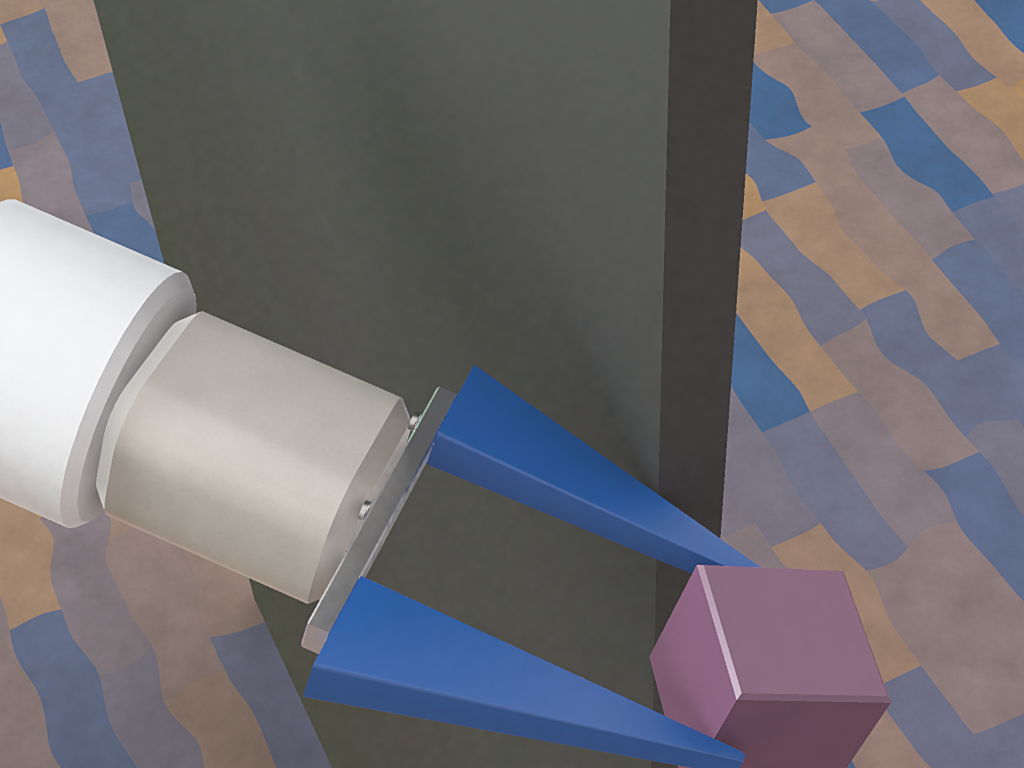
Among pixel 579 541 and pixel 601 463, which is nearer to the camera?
pixel 601 463

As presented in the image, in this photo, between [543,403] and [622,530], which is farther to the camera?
[543,403]

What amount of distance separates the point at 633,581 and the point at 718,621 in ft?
0.332

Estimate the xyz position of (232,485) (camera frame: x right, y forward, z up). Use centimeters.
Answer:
(-6.5, 44.1, -2.4)

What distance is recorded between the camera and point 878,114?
2208 mm

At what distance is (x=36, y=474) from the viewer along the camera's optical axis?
44.4 centimetres

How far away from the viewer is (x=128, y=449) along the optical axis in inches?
17.44

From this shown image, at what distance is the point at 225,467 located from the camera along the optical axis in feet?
1.445

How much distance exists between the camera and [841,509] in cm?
184.7

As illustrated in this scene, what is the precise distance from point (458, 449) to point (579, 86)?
0.102 metres

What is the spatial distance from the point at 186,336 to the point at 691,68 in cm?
14.8

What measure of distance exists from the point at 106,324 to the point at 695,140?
14.4 centimetres

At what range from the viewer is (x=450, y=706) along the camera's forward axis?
1.404 ft

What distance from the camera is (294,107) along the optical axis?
0.755m

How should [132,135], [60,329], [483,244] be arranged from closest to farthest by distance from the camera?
[60,329] → [483,244] → [132,135]

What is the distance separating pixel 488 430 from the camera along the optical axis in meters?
0.488

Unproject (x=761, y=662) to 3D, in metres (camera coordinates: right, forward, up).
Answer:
(0.058, 0.438, -0.065)
